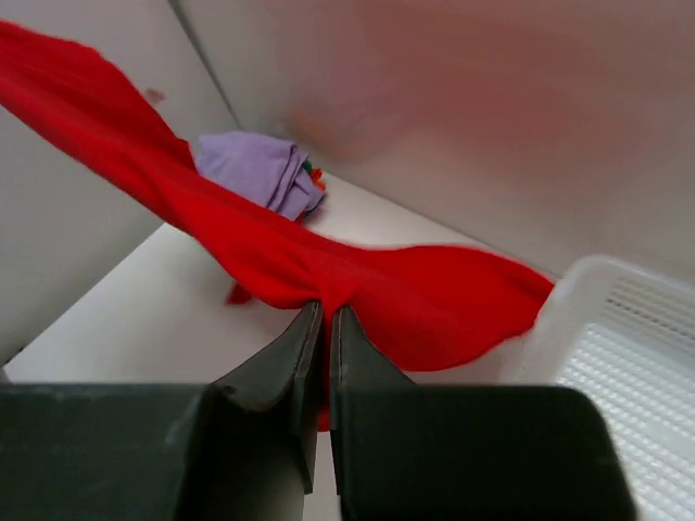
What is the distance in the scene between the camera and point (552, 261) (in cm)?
61.6

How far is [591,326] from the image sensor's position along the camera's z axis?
0.60 meters

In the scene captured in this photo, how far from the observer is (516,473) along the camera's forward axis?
0.03 metres

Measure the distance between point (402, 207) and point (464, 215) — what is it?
0.473ft

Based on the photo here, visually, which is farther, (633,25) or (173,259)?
(173,259)

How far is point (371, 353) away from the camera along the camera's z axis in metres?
0.10

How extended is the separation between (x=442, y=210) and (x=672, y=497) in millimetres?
469

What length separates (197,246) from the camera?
2.831 ft

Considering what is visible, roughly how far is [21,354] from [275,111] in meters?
0.68

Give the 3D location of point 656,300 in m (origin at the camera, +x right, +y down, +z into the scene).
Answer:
(0.380, 0.041, 0.518)

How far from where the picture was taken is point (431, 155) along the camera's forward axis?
2.032 ft

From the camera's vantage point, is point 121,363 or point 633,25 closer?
point 633,25

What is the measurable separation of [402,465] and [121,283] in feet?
3.09

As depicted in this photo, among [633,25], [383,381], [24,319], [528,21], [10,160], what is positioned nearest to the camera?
[383,381]

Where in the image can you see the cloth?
(434, 293)

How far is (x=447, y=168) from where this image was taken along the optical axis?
0.62 m

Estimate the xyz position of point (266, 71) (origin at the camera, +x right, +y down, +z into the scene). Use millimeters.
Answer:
(-141, -340, 733)

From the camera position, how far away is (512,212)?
0.59 metres
